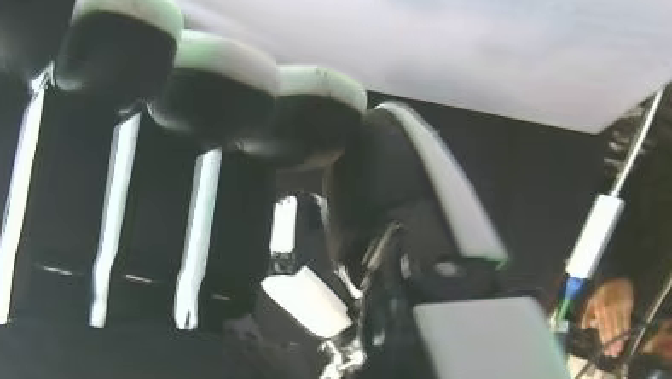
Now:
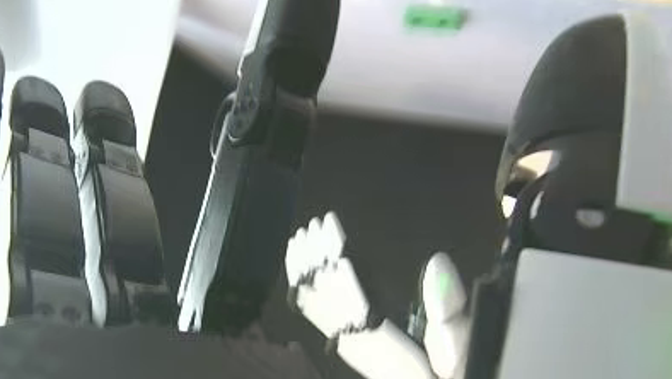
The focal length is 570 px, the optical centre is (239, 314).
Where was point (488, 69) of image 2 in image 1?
[403, 38]
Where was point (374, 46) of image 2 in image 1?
[299, 10]
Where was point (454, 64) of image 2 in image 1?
[373, 32]
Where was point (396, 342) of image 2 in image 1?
[310, 289]
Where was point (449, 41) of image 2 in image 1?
[366, 8]
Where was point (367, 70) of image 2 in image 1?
[295, 36]
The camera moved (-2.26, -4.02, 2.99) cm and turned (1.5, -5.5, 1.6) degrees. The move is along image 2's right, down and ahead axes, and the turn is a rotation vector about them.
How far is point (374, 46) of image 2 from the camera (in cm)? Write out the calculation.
Same point in image 1: (299, 10)
Lens distortion: small
Without the rotation = (299, 10) rotated by (-1.5, 5.5, -1.6) degrees = (345, 23)
Parallax in x = 345 - 374 = -29 px
Pixels from centre = 345 - 239 = 106 px
Depth = (focal length · move right - pixels from centre · move ahead) / parallax = (570 · (-2.26) - 106 · 2.99) / (-29) = (-1288.2 - 316.94) / (-29) = -1605.14 / (-29) = 55.3 cm
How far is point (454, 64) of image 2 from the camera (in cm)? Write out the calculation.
Same point in image 1: (373, 32)
Lens distortion: small
Without the rotation = (373, 32) rotated by (-1.5, 5.5, -1.6) degrees = (422, 39)
Parallax in x = 422 - 454 = -32 px
Pixels from centre = 422 - 239 = 183 px
Depth = (focal length · move right - pixels from centre · move ahead) / parallax = (570 · (-2.26) - 183 · 2.99) / (-32) = (-1288.2 - 547.17) / (-32) = -1835.37 / (-32) = 57.4 cm
